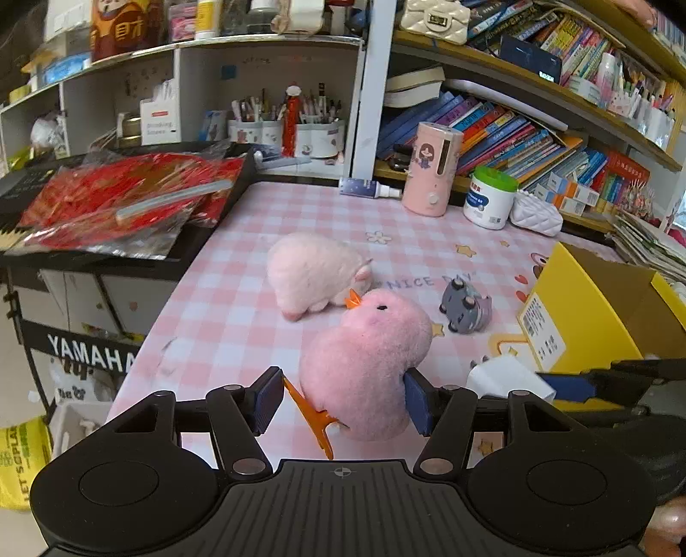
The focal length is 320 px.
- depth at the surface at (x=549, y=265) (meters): 0.311
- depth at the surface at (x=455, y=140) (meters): 0.473
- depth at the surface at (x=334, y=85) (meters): 0.705
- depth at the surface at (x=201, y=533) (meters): 0.039
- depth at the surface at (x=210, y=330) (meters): 0.304
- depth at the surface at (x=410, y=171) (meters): 0.545
